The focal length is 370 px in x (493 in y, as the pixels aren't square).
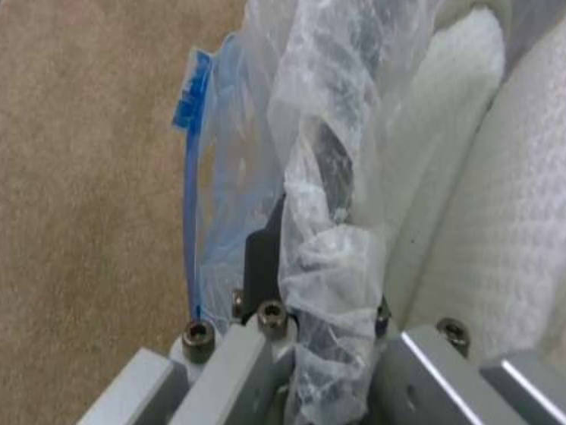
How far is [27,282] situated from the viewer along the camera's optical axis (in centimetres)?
28.7

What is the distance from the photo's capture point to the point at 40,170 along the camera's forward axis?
0.316 meters

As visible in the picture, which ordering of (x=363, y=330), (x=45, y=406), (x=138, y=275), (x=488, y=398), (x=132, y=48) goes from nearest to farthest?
1. (x=488, y=398)
2. (x=363, y=330)
3. (x=45, y=406)
4. (x=138, y=275)
5. (x=132, y=48)

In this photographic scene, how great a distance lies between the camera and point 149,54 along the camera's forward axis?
0.380m

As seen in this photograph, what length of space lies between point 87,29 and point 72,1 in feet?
0.103

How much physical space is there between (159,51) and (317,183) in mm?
335

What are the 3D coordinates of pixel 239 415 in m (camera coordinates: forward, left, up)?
(0.076, 0.009, -0.032)

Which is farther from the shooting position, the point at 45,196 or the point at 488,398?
the point at 45,196

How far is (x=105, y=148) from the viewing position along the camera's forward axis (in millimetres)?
337

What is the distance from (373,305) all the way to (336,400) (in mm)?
21

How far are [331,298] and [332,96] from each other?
0.043 m

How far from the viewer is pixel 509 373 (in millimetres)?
82

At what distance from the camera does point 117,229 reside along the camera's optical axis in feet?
1.044

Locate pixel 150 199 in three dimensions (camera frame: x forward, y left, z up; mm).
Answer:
(335, 122, 9)

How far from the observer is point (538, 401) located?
3.01 inches

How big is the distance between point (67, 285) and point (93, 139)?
10.6 cm

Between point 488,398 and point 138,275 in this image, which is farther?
point 138,275

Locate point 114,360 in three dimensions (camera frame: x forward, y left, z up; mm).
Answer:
(287, 135, -89)

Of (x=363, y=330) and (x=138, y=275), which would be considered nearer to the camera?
(x=363, y=330)

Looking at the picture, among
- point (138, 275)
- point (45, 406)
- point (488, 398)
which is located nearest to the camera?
point (488, 398)

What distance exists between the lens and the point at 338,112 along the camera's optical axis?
0.108 m

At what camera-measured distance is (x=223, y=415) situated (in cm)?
6.9

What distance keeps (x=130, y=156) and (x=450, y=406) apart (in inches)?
12.86
